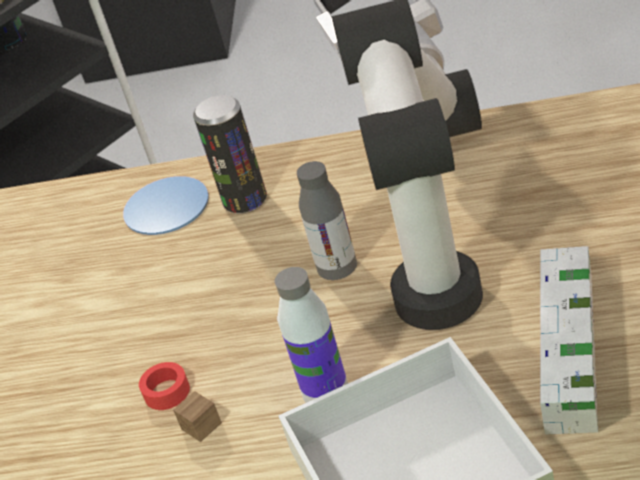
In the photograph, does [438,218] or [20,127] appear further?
[20,127]

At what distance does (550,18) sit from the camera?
297.7 centimetres

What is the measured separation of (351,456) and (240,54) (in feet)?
6.98

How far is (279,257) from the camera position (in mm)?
1382

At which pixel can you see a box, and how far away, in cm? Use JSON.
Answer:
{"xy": [567, 342], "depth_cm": 113.8}

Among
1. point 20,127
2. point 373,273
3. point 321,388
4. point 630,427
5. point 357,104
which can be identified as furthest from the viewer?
point 357,104

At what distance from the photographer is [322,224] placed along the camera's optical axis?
128.5 cm

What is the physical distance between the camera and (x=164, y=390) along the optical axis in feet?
4.05

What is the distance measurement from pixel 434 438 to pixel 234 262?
1.166ft

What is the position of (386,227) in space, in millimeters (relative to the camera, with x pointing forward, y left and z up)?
(1382, -72, 14)

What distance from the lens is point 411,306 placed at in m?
1.23

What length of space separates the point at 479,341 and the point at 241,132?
364mm

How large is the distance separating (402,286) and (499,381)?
14.2 centimetres

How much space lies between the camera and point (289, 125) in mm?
2869

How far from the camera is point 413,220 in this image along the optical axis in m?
1.18

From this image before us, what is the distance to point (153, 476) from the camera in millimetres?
1179

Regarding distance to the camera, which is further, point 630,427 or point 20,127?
point 20,127

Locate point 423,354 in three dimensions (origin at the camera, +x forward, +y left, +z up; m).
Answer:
(1.158, -0.094, -0.104)
